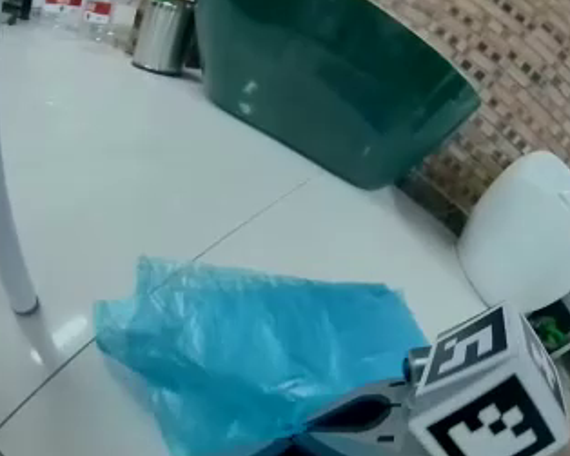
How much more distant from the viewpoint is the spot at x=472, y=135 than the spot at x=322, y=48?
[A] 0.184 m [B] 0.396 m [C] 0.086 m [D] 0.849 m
B
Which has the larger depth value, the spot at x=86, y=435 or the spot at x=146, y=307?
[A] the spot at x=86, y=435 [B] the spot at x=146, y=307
B
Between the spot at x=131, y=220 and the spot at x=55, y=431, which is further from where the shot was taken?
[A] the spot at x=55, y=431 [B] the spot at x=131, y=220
B
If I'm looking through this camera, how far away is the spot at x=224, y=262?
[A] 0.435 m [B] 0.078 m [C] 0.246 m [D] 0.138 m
A
